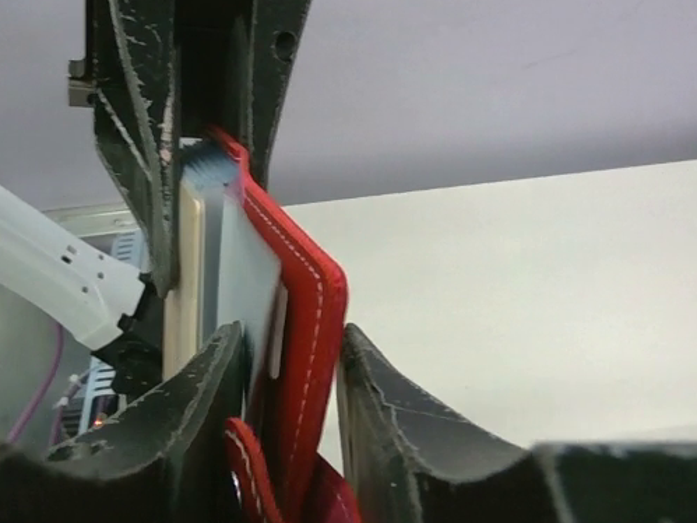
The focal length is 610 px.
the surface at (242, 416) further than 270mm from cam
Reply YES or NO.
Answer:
NO.
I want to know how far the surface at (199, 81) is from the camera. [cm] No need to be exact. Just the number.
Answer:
21
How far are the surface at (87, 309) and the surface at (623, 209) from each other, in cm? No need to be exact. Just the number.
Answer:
63
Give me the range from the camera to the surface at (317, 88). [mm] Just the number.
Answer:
721
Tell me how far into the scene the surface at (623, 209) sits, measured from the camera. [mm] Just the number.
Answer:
768
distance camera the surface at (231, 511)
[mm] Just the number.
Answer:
106
